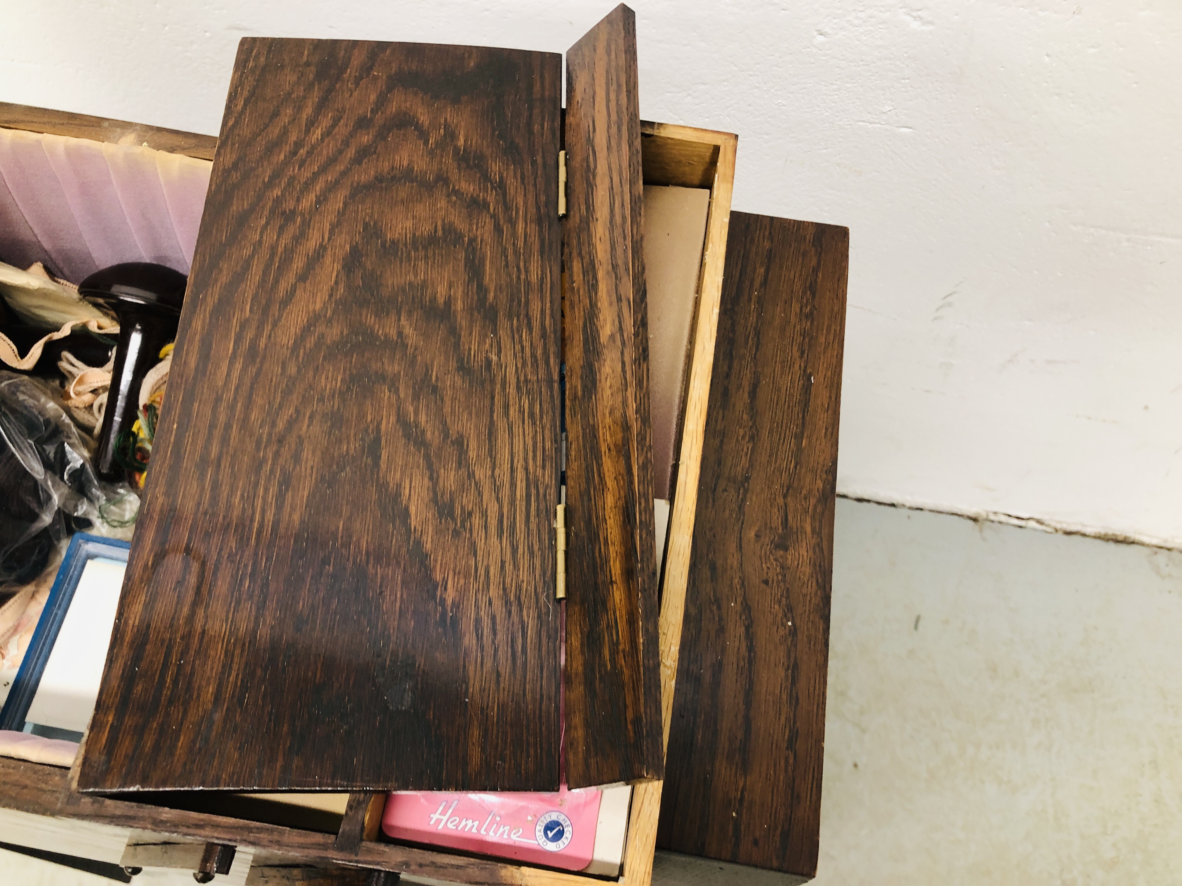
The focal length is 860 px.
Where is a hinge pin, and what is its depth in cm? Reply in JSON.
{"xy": [560, 552], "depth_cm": 31.3}
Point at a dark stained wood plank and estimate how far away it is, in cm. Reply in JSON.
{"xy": [356, 446], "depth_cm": 31.8}
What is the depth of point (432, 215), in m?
0.350
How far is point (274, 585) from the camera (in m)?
0.303
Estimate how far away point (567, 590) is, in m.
0.311
